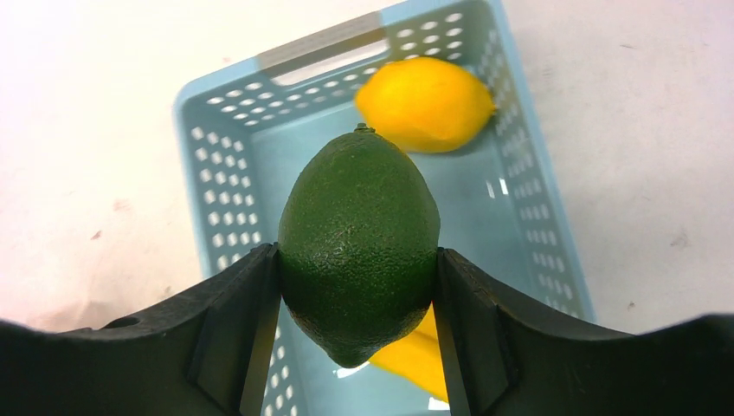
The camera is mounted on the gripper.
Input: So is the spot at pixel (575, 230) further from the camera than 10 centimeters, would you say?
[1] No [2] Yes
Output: 2
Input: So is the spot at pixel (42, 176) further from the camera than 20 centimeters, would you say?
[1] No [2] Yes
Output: 2
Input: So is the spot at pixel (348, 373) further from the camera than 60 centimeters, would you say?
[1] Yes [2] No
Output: 2
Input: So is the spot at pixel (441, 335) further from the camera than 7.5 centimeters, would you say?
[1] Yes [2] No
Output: 1
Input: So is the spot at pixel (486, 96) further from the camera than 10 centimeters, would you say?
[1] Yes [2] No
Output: 1
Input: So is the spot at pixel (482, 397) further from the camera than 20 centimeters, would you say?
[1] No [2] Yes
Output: 1
